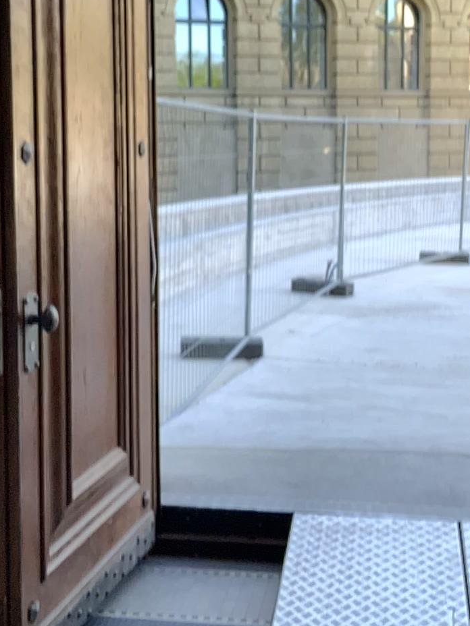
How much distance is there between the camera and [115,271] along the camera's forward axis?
359cm

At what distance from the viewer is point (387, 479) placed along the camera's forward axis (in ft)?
14.9

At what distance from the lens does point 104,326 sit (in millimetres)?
3571

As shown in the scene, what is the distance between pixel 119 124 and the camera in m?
3.49

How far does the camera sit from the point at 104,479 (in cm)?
358

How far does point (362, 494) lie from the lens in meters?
4.40

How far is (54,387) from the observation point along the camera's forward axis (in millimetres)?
3258

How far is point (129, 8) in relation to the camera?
136 inches

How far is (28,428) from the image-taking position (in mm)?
3020
